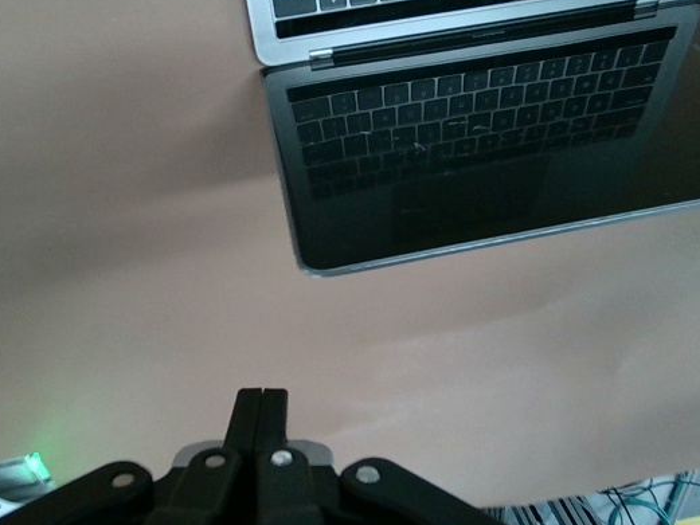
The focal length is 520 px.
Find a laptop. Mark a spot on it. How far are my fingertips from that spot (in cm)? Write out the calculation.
Where the fingertips would meet: pixel (263, 418), depth ≈ 16.4 cm
Laptop: pixel (469, 87), depth ≈ 27.9 cm
Forward = object depth - fingertip depth = 27.9 - 16.4 = 11.5 cm
Right of the fingertips ≈ 10.4 cm
Down from the fingertips ≈ -13.4 cm
Total distance = sqrt(forward^2 + right^2 + down^2) = sqrt(11.5^2 + 10.4^2 + (-13.4)^2) = 20.5 cm
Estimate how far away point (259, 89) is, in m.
0.35
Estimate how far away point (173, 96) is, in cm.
34.3
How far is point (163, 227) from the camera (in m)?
0.39
